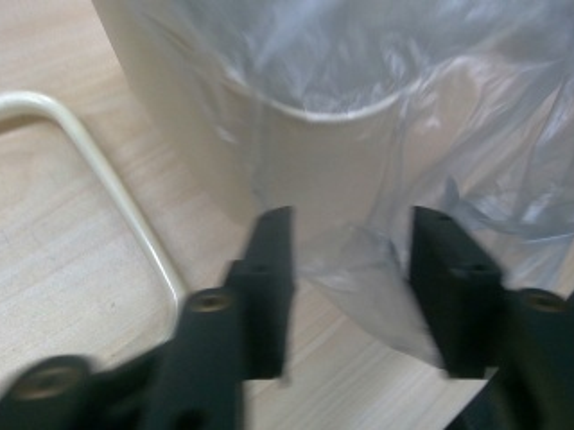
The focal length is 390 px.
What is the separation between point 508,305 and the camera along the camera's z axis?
7.0 cm

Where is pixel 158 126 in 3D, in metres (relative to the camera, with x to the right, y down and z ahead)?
(-0.073, -0.051, 0.227)

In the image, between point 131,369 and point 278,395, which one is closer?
point 131,369

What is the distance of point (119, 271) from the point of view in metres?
0.207

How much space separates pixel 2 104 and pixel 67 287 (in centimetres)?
10.3

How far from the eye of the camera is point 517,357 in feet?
0.204

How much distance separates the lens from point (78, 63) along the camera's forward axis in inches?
9.19

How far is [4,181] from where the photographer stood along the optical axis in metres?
0.209

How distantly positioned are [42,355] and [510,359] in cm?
20.4

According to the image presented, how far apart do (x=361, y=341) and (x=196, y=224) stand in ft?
0.376

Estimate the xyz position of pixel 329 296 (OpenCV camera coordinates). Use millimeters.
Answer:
(24, 45, 216)

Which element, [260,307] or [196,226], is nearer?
[260,307]

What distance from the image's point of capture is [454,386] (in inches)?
8.80

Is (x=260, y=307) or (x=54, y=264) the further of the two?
(x=54, y=264)

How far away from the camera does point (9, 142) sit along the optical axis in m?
0.215

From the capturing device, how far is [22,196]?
0.685 ft

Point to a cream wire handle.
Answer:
(103, 169)

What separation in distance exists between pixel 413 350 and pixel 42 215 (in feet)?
0.702
